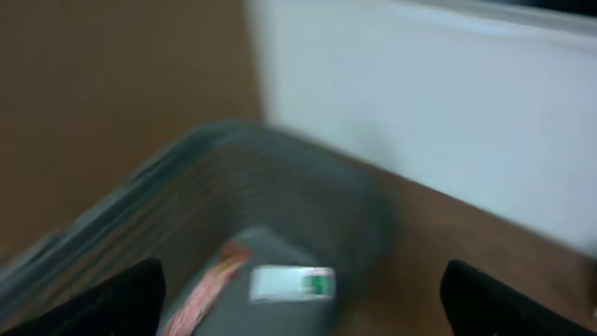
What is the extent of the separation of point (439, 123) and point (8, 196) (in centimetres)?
67.8

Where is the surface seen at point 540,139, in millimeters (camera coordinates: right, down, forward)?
(386, -46, 483)

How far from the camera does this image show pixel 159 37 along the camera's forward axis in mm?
482

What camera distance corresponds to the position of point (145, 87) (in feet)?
1.606

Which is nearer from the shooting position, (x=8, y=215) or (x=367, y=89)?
(x=8, y=215)

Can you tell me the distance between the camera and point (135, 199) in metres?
0.372

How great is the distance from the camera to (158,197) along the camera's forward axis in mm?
402

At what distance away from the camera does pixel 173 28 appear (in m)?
0.496

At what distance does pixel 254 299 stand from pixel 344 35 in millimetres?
502

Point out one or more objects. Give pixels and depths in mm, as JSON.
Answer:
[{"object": "red wrapper", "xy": [210, 279], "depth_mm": 525}, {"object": "white-and-green pack", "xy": [291, 284], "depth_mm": 511}]

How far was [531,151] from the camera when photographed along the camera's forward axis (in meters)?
0.503

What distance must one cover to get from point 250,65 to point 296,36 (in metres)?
0.124

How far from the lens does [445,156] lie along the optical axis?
1.990ft

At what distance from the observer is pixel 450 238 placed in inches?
23.92

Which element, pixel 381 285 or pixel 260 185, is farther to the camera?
pixel 381 285

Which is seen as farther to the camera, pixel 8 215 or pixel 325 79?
pixel 325 79

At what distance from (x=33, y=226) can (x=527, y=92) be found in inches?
29.59

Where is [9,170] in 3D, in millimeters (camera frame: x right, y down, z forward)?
(-370, 3, 381)
